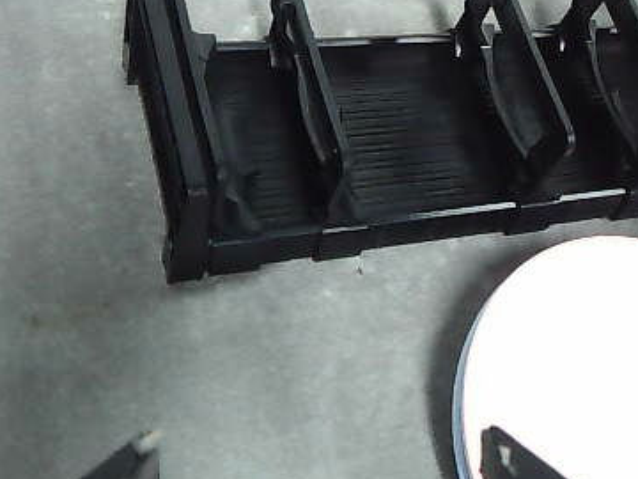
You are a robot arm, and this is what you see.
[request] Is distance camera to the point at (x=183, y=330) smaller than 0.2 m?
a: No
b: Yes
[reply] a
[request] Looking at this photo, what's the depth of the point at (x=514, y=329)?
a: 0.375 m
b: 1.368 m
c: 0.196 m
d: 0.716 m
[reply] a
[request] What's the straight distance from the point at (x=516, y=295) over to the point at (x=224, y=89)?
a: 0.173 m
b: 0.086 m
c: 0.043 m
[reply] a
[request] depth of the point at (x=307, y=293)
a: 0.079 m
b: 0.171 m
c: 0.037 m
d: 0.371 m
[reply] d
